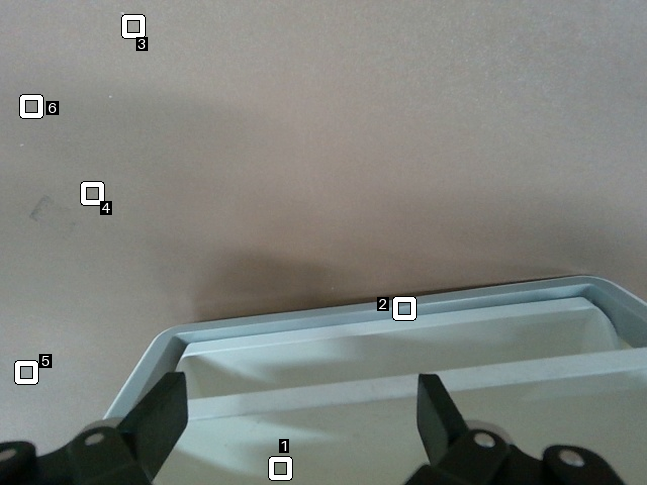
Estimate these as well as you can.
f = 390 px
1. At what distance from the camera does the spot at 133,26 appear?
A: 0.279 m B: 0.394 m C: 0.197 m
C
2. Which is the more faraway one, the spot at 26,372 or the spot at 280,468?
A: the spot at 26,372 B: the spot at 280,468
A
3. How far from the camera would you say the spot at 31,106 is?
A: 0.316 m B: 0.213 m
B
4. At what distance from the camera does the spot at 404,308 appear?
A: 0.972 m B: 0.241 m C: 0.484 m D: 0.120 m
B
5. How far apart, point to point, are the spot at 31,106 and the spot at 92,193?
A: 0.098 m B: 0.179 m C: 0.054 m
C
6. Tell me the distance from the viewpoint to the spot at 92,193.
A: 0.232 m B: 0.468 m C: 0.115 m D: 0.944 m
A
